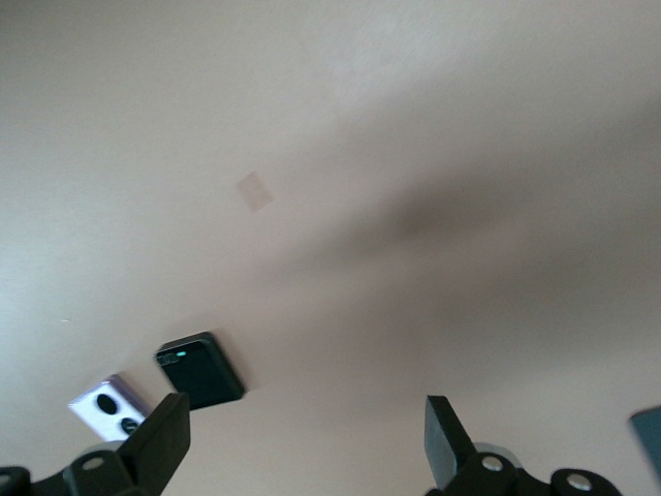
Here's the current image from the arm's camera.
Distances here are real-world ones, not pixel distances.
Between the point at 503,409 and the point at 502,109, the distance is 288 mm.
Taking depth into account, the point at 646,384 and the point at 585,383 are 51 mm apart.
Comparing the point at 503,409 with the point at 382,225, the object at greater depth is the point at 503,409.
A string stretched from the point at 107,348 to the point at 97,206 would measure 172 mm.
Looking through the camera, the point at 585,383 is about 374 mm away.
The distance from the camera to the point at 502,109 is 296 mm.
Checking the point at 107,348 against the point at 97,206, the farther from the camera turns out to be the point at 107,348.
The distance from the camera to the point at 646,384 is 365 mm.
